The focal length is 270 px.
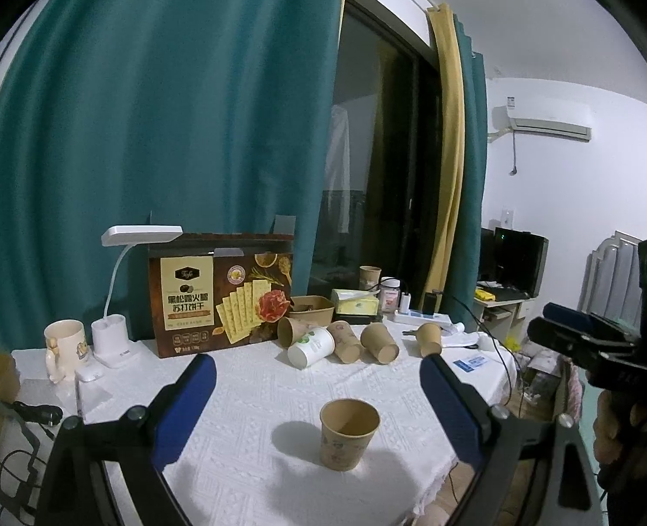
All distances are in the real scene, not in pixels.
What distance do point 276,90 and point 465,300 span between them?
1.241 m

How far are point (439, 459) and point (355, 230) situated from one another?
141.4 cm

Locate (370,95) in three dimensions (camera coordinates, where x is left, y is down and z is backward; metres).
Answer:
(-0.307, -1.080, -1.457)

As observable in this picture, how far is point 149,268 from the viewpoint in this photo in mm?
433

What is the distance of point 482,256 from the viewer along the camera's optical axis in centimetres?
168.5

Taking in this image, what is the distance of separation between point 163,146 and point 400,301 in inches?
32.43

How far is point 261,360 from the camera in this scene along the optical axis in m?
0.535

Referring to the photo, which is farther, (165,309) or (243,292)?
(243,292)

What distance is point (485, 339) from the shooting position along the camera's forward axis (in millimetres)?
646

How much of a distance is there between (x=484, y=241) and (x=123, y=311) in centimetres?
205.5

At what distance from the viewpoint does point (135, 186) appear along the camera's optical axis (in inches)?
18.03

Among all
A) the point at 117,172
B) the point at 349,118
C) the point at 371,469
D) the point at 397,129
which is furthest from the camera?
the point at 349,118

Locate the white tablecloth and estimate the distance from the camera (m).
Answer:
[255, 398], 0.409 m

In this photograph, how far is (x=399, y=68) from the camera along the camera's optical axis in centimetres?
131.6

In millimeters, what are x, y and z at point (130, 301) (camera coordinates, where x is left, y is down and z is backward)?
(462, 85, -514)

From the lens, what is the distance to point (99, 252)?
1.412 feet

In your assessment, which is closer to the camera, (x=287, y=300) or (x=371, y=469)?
(x=371, y=469)

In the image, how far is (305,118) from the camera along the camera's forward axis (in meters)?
0.631
